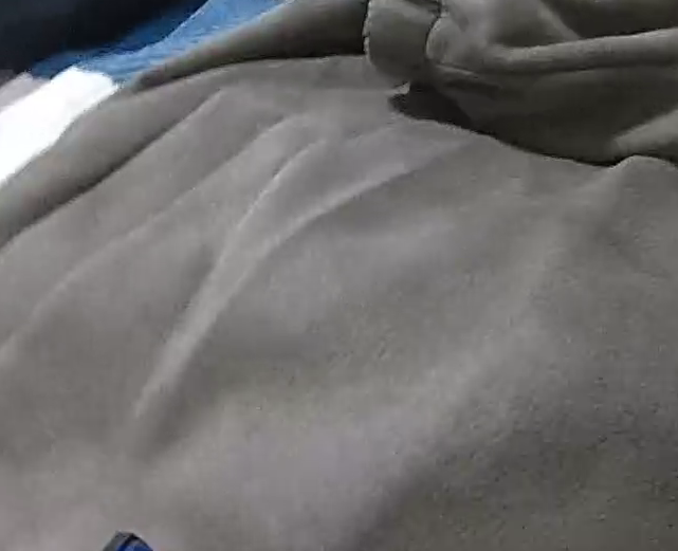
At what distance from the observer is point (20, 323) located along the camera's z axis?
17.0 centimetres

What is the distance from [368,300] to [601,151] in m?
0.089

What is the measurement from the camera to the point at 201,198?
0.187 m

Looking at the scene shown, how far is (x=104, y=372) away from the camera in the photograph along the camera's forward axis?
0.498 feet

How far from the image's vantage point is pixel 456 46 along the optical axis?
0.189 m

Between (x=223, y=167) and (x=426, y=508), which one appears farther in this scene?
(x=223, y=167)

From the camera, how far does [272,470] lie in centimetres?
11.9

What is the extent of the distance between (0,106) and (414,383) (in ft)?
1.304

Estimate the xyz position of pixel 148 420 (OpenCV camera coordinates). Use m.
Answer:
(-0.044, 0.032, 0.140)

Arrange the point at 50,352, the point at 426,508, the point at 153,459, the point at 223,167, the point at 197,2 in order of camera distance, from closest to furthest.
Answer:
1. the point at 426,508
2. the point at 153,459
3. the point at 50,352
4. the point at 223,167
5. the point at 197,2

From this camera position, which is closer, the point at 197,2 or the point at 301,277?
the point at 301,277

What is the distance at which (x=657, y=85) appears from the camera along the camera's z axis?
0.541ft

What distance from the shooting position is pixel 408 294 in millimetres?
137

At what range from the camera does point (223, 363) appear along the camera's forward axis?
0.462 ft

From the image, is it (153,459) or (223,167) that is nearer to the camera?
(153,459)

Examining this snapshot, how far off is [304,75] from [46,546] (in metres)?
0.176

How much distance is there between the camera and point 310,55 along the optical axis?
9.62 inches

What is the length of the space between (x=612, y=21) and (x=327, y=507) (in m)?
0.168

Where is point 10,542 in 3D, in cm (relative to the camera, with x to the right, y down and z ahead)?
(-7.8, 5.7, 12.6)

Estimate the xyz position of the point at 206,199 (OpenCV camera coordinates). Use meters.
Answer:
(-0.039, -0.023, 0.186)

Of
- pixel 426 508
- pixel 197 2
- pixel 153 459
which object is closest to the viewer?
pixel 426 508

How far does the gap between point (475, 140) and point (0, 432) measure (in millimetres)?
155

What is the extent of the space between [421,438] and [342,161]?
0.093 metres
